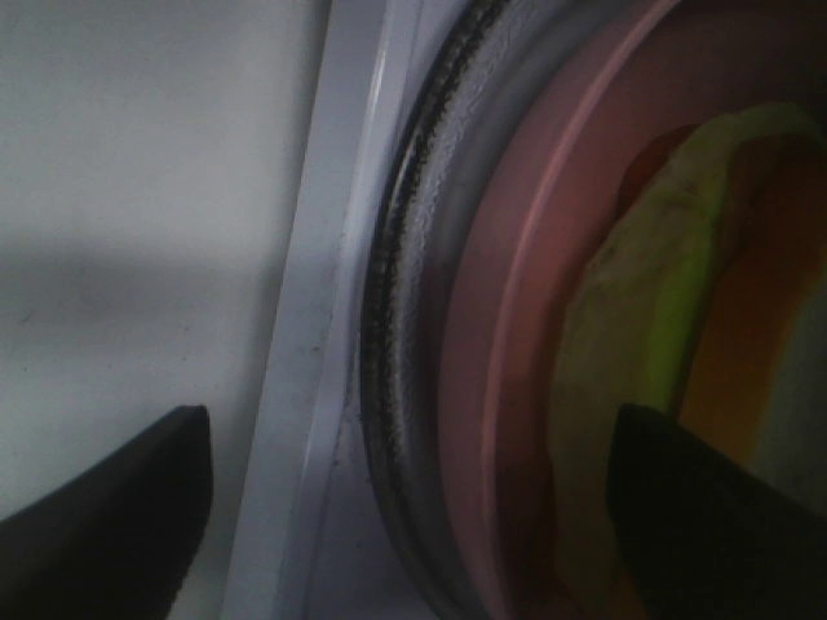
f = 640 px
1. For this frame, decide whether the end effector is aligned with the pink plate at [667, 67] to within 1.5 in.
nope
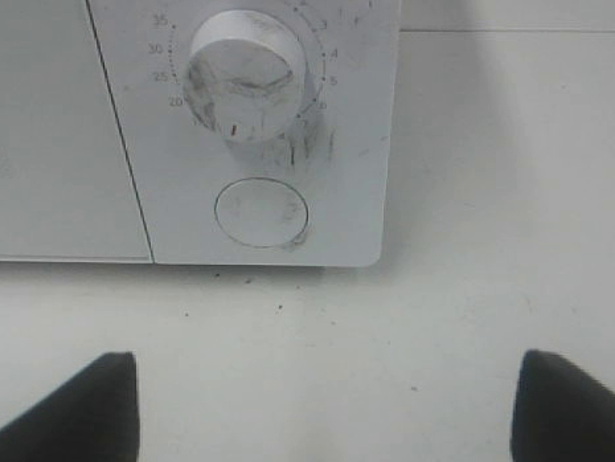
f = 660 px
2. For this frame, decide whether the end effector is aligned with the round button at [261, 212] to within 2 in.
yep
